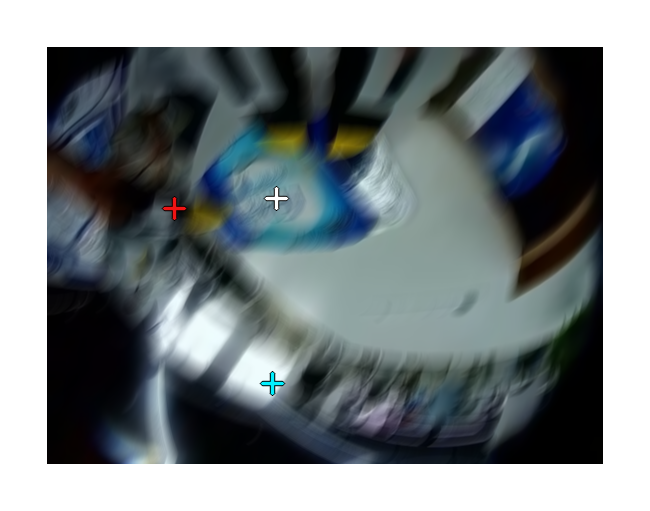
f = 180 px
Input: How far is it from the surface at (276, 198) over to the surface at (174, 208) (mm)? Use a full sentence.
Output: The straight-line distance between the surface at (276, 198) and the surface at (174, 208) is 119 mm.
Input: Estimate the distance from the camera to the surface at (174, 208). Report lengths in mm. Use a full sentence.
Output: The depth of the surface at (174, 208) is 150 mm.
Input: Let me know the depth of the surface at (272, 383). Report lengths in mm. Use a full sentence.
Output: Judging by eye, the surface at (272, 383) is 3353 mm from the camera.
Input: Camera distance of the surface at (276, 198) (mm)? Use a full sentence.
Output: In camera coordinates, the surface at (276, 198) has a depth of 145 mm.
